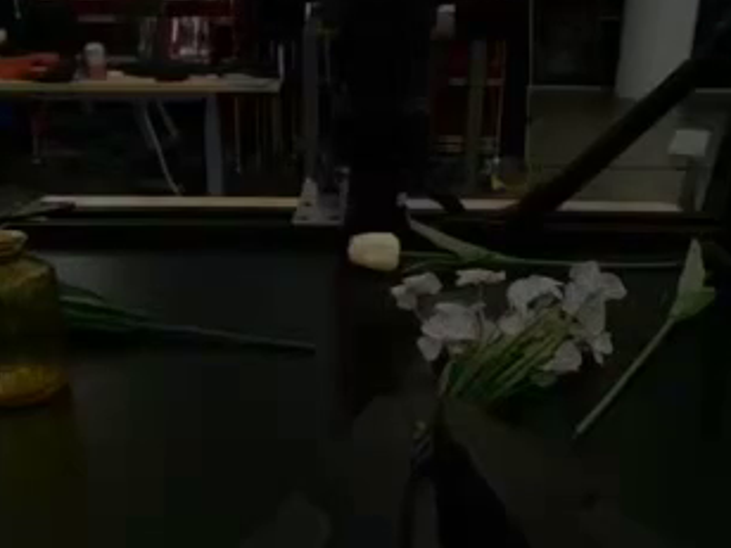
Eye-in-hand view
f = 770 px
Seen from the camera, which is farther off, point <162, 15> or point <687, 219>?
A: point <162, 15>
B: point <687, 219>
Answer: A
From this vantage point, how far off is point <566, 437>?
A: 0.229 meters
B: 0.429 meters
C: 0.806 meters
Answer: B
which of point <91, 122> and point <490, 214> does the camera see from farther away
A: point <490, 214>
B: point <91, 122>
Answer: B
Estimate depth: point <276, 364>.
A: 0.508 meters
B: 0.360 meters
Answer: A
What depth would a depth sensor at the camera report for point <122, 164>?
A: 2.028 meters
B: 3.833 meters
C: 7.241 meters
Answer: B
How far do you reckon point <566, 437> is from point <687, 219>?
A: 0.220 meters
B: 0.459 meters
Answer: B
